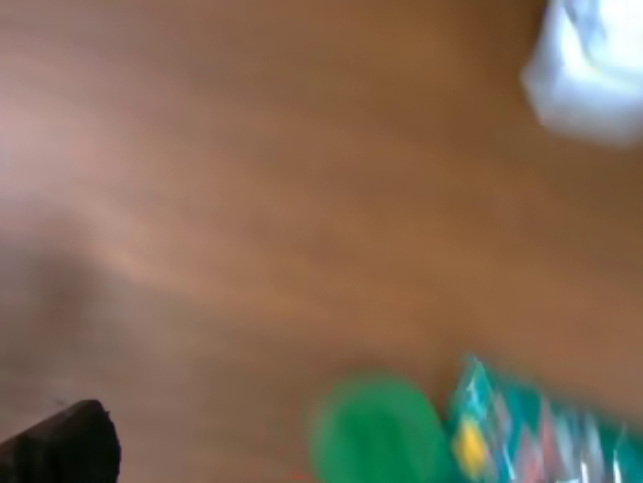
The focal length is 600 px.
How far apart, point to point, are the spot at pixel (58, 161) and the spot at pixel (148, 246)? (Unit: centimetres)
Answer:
8.1
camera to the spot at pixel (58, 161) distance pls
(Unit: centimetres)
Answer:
41.9
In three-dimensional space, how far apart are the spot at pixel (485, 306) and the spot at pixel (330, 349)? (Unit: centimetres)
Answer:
11.3
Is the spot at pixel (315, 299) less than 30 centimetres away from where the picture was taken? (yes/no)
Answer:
no
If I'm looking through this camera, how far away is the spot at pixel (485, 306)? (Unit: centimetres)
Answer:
41.5
